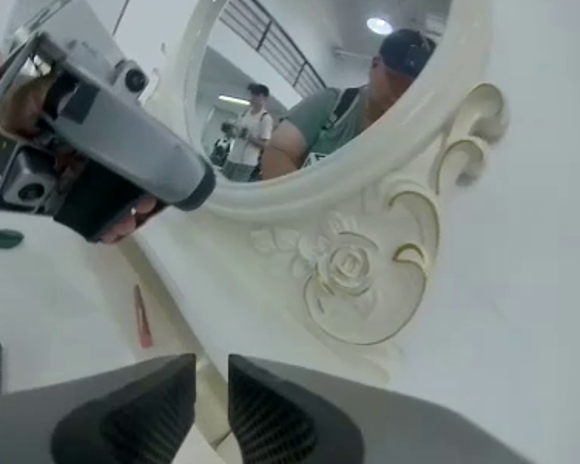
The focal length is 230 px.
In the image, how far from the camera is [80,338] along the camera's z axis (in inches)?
7.97

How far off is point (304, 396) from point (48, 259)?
0.42 m

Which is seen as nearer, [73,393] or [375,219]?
[73,393]

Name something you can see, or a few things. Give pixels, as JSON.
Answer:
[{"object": "slim pink stick", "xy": [139, 313]}]

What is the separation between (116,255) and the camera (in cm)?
32.4

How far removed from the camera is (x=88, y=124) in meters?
0.07

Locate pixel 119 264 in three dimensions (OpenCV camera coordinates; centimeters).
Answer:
(-28.0, 5.4, 31.5)

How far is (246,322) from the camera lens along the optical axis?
0.935 ft

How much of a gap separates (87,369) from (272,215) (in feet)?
1.02

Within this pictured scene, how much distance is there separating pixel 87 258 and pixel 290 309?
33.9 centimetres

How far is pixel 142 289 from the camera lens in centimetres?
29.4

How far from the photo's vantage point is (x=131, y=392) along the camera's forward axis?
0.05 metres

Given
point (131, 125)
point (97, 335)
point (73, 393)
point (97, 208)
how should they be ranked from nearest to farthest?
1. point (73, 393)
2. point (131, 125)
3. point (97, 208)
4. point (97, 335)

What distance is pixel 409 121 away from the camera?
23.0cm

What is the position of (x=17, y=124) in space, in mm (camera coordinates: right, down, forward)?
(-145, -68, 66)

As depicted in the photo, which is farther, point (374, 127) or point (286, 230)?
point (286, 230)

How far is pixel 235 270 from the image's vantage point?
0.32 meters

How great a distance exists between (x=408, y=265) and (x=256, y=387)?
8.05 inches
